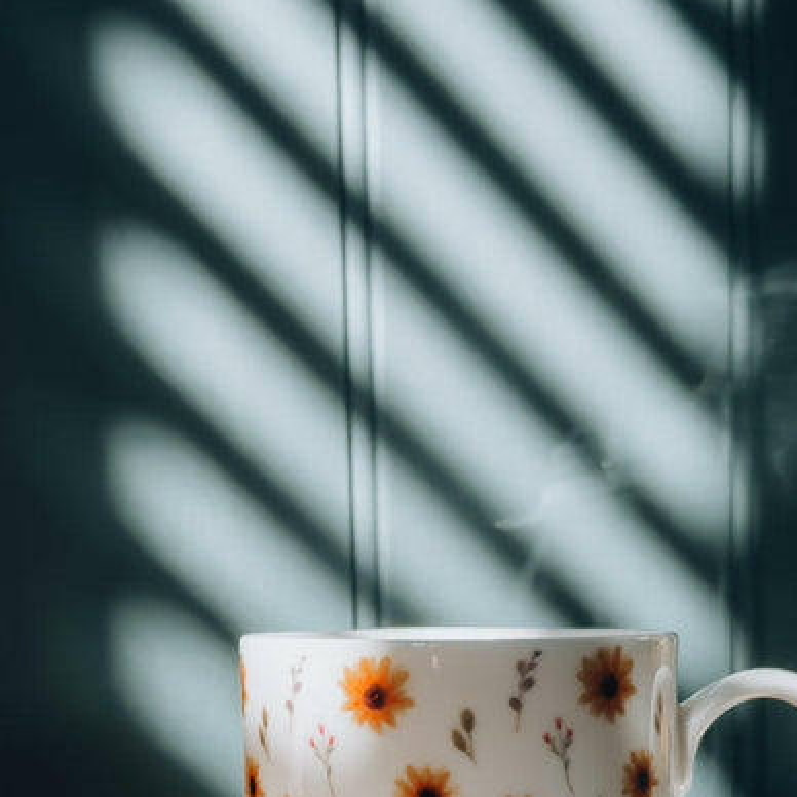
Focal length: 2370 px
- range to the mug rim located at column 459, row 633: 19.0 inches.
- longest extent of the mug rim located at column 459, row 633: 3.5 inches.
